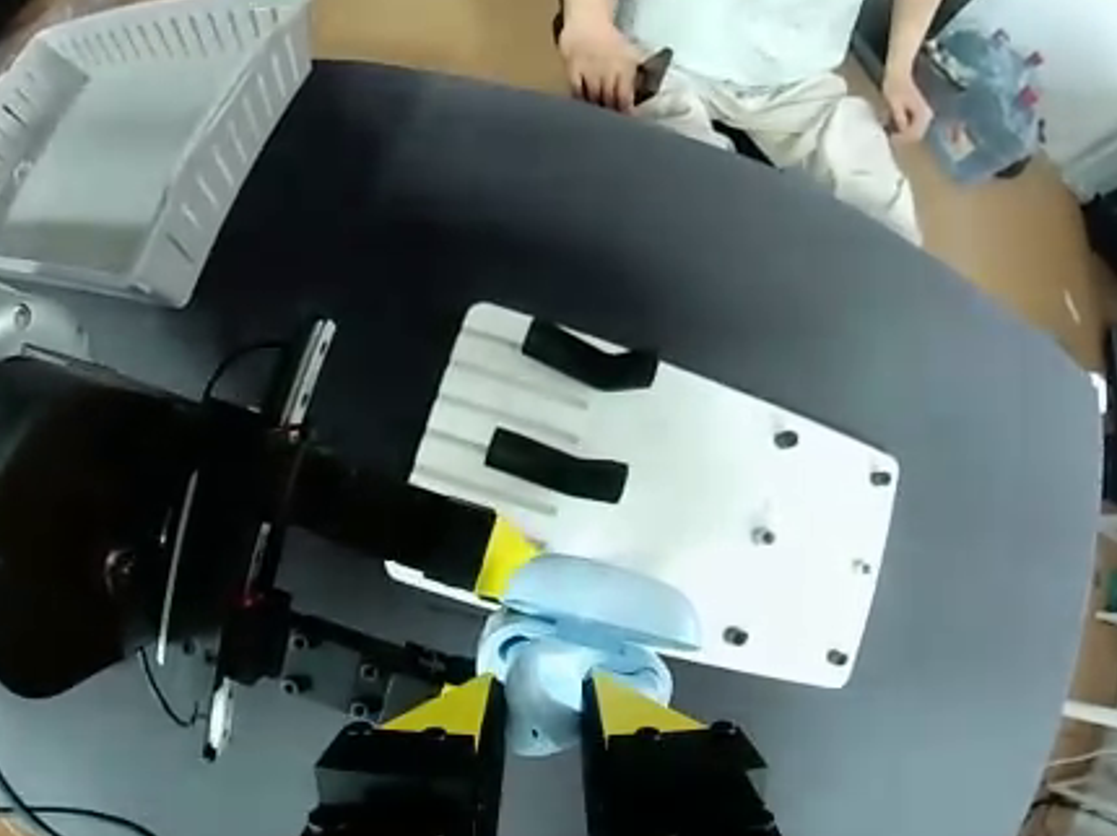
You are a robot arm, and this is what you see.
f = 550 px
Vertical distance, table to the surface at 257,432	0.169 m
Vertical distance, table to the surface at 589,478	0.035 m
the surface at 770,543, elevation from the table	0.017 m
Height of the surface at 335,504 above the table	0.161 m
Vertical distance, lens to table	0.298 m
